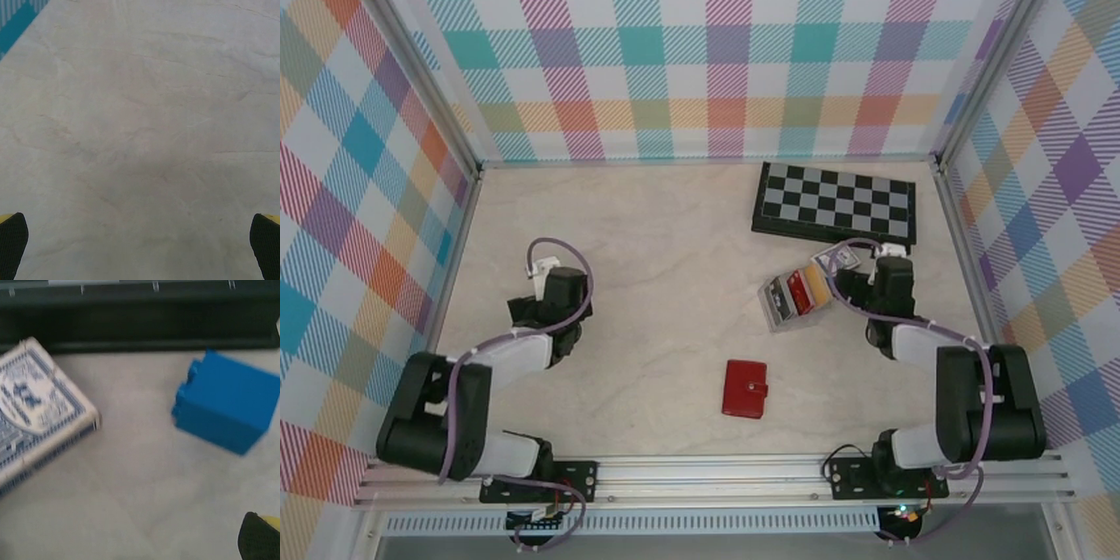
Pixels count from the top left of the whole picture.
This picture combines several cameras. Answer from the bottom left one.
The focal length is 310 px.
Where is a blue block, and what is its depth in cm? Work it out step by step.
Position in the image: (227, 401)
Endpoints: (210, 442), (240, 361)
Apparent size = sqrt((240 - 210)**2 + (442 - 361)**2) = 86 px
Real size ~ 4.3 cm
Distance from the camera = focal length * real size / apparent size = 310 * 4.3 / 86 = 15.5 cm
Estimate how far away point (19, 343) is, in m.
0.198
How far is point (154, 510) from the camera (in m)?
0.151
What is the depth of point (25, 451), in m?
0.150
